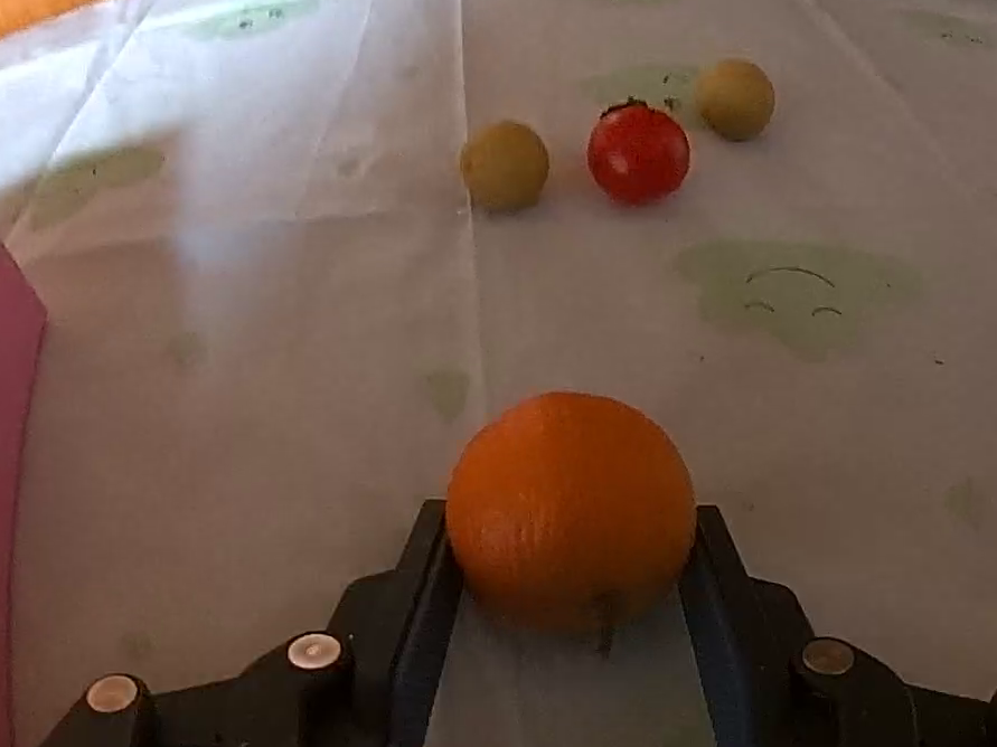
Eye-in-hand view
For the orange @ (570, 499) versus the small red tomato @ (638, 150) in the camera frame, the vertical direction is down.
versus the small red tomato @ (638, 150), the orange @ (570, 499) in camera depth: closer
